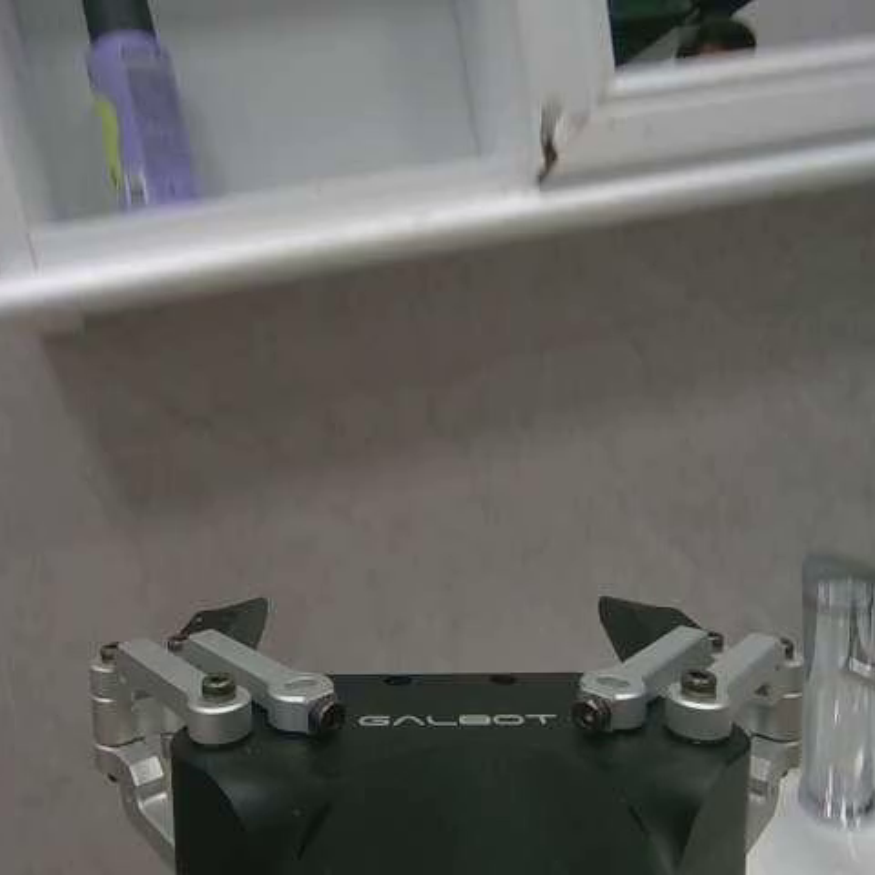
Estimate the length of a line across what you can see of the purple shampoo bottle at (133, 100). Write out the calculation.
True size ≈ 4.0 cm
Endpoints: (99, 108), (175, 92)
Size in pixels = √((175 - 99)² + (108 - 92)²) = 78 px
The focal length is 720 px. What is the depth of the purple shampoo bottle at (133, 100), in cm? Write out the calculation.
Depth = focal length · true size / size in pixels = 720 · 4.0 / 78 = 36.9 cm
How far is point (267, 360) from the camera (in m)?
0.472
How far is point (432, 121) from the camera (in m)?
0.469
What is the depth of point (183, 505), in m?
0.475
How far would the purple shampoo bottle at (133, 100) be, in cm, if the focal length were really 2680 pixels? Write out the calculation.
Depth = focal length · true size / size in pixels = 2680 · 4.0 / 78 = 137.4 cm
